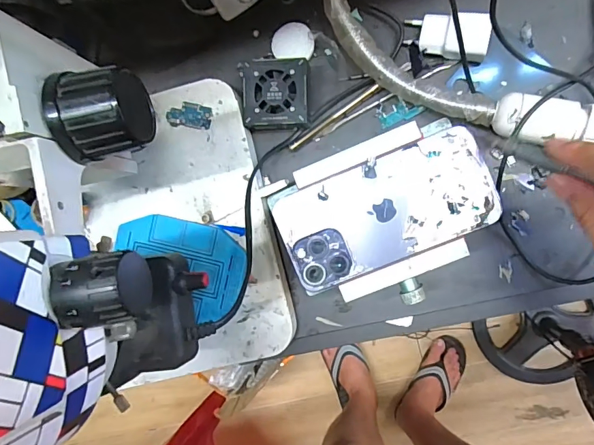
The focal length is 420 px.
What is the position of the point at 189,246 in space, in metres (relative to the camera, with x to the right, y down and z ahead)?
(-0.094, 0.021, 0.374)

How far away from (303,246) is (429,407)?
886 millimetres

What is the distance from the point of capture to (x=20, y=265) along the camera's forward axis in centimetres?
16.9

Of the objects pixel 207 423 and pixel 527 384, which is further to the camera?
pixel 527 384

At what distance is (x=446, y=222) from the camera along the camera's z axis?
0.999 ft

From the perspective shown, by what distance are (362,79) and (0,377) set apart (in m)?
0.333

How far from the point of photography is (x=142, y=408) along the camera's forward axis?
125.7 centimetres

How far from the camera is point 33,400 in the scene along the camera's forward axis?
16.6cm

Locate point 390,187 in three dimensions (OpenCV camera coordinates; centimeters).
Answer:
(7.0, -2.6, 31.0)

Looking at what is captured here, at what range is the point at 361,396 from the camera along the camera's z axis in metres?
0.995

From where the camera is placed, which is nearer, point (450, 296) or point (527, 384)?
point (450, 296)

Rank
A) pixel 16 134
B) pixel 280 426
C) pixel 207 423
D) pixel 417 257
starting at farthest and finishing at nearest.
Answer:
1. pixel 280 426
2. pixel 207 423
3. pixel 417 257
4. pixel 16 134

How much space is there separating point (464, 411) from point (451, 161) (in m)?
1.007

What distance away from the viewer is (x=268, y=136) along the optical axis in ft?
1.307

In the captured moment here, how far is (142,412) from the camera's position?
4.140 ft

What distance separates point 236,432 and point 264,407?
9.7cm

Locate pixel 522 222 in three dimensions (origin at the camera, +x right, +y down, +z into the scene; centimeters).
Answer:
(19.8, 0.0, 35.9)

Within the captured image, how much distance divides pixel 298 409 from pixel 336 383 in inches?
5.59

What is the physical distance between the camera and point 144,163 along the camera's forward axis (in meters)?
0.388

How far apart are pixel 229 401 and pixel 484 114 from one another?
877mm

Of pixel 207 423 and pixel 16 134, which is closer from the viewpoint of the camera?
pixel 16 134

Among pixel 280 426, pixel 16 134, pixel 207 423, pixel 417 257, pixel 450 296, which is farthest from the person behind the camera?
pixel 280 426

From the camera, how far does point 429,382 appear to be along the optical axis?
1043 millimetres
